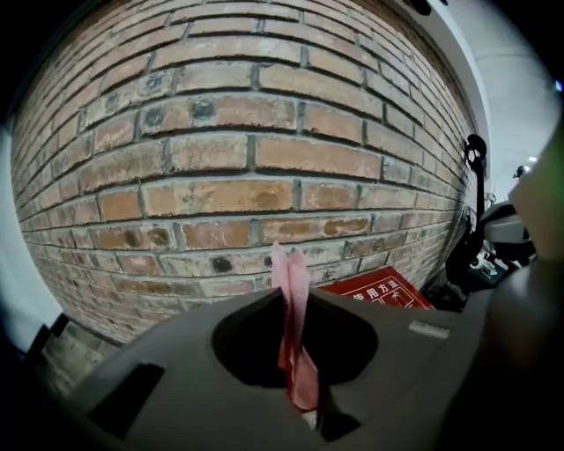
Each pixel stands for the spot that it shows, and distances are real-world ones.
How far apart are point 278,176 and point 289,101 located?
112 mm

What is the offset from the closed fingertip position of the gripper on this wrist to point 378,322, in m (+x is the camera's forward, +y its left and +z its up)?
(-0.069, -0.031, 0.012)

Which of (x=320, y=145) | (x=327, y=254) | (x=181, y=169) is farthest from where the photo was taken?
(x=327, y=254)

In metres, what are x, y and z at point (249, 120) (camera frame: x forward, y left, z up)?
(0.148, 0.046, 0.138)

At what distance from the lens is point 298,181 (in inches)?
7.61

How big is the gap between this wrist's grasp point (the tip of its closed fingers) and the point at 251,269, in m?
0.140

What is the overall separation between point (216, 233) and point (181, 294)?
17.2cm

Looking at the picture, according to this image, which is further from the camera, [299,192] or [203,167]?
[299,192]

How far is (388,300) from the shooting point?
0.707 ft

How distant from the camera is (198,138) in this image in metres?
0.141

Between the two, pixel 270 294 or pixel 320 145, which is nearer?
pixel 270 294

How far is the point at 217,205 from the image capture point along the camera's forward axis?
0.178 m

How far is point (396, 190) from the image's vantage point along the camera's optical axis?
0.250m

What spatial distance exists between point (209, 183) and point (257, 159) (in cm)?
7.4

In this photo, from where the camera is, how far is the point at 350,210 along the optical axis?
235 mm

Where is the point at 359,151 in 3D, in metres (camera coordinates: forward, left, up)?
(0.197, -0.130, 0.127)

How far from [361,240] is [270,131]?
0.911 ft

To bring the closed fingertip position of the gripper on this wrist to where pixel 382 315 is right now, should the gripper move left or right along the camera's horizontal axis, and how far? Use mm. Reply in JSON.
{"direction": "right", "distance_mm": 36}

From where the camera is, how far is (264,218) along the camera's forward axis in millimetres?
201

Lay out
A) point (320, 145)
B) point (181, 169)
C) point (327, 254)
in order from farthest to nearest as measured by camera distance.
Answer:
point (327, 254) → point (320, 145) → point (181, 169)

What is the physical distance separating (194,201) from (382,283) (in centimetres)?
41.0

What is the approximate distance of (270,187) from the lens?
18.7 centimetres

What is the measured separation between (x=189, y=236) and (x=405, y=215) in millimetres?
494

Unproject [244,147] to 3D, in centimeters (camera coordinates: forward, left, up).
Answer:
(16.0, 5.3, 10.2)

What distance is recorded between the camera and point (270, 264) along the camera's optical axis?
0.234 m

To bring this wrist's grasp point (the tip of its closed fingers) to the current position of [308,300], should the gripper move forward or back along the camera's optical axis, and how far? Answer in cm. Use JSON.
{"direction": "back", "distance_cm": 2.9}

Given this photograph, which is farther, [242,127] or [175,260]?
[175,260]
